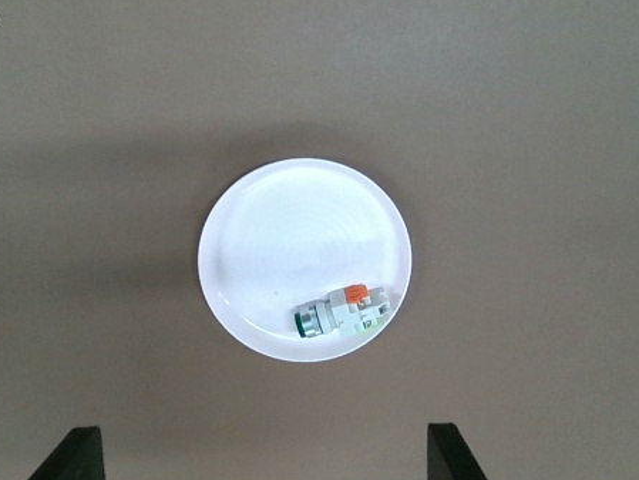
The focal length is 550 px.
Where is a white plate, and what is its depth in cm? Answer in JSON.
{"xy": [303, 228], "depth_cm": 47.9}
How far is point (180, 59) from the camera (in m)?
0.448
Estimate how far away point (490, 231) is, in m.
0.487
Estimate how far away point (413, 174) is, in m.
0.474
